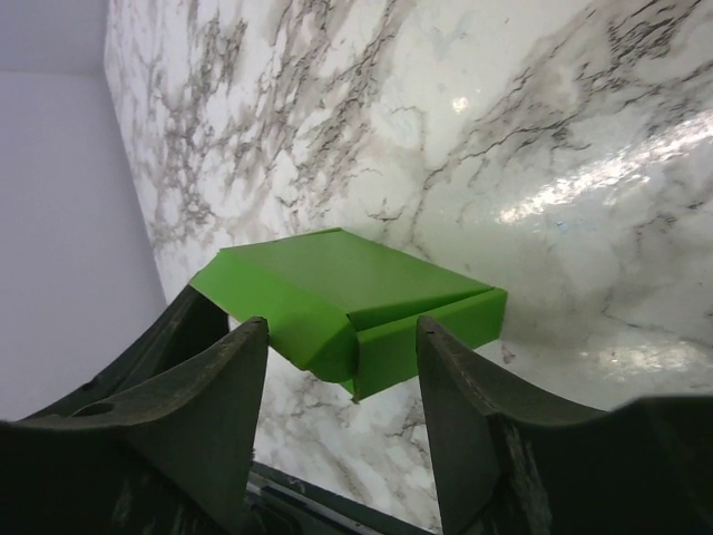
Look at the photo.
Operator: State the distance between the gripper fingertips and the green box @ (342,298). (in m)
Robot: 0.014
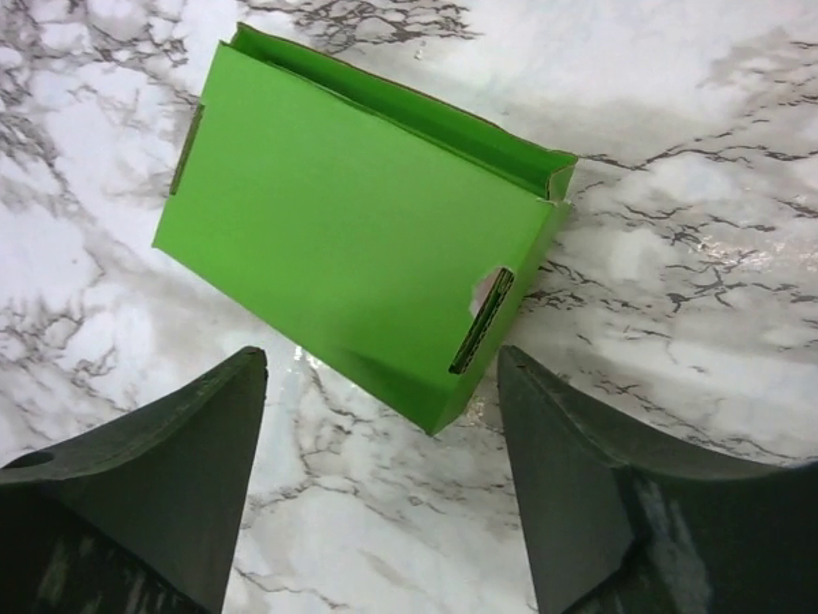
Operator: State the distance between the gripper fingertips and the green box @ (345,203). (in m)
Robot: 0.050
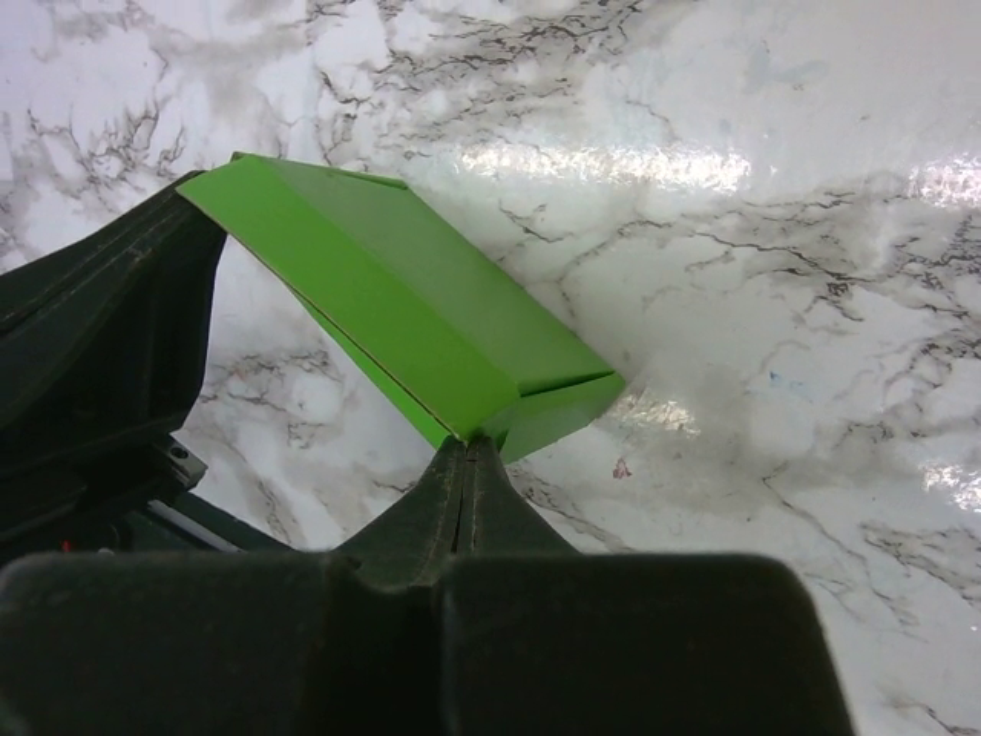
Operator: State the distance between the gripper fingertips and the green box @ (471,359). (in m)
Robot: 0.023
